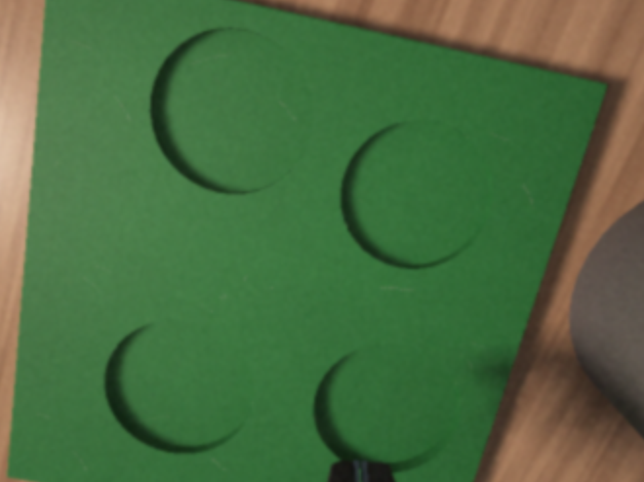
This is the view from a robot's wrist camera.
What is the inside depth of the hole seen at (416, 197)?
0.4 centimetres
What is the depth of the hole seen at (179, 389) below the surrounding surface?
0.4 centimetres
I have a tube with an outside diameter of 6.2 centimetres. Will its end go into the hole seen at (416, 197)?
no
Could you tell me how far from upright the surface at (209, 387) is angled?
90 deg
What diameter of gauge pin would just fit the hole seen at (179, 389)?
4.7 centimetres
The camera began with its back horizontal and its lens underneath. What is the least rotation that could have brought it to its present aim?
17 deg
